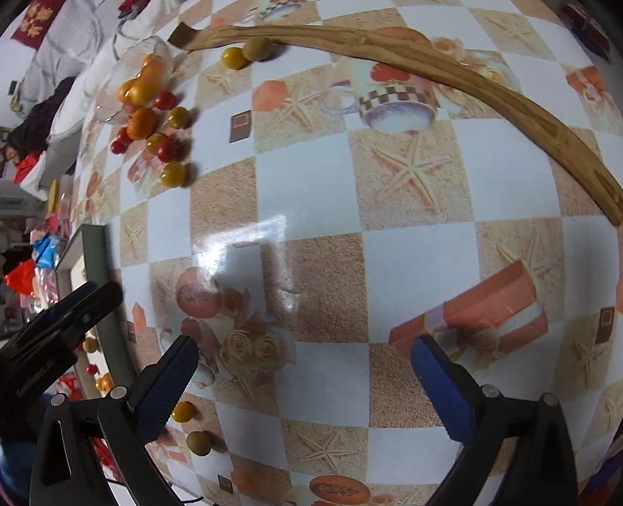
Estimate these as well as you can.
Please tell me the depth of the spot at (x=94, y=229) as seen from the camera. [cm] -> 23.9
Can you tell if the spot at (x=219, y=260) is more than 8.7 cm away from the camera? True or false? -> True.
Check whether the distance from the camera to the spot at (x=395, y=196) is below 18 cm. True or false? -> True.
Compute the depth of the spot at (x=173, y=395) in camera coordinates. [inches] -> 3.0
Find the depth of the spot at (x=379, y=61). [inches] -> 5.2
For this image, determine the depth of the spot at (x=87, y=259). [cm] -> 21.9
